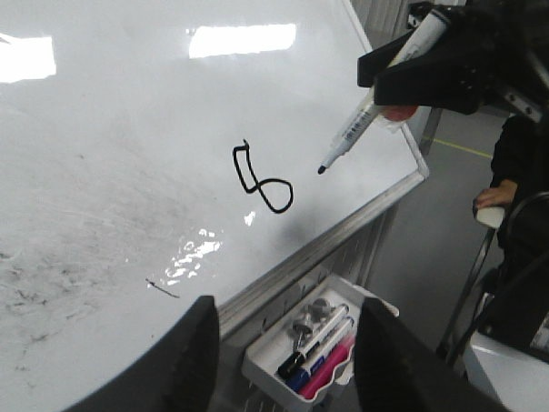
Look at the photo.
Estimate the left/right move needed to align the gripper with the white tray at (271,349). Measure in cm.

1.8 left

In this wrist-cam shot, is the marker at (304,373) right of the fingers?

yes

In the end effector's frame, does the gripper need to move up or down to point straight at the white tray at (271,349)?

down

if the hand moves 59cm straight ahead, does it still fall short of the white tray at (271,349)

no

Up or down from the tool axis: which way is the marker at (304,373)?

down

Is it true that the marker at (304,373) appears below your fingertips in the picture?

yes

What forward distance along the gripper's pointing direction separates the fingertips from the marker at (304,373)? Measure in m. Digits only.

0.277

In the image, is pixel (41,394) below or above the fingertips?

below

